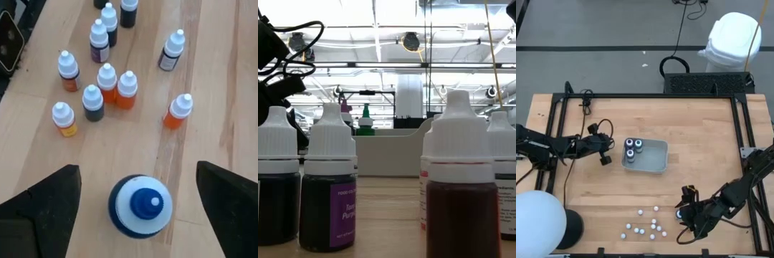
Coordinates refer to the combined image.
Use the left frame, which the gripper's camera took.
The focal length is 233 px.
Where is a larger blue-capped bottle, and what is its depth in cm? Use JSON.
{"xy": [141, 205], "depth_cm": 10.6}
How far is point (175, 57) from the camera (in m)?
0.229
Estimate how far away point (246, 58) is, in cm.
26.0
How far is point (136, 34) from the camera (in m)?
0.265
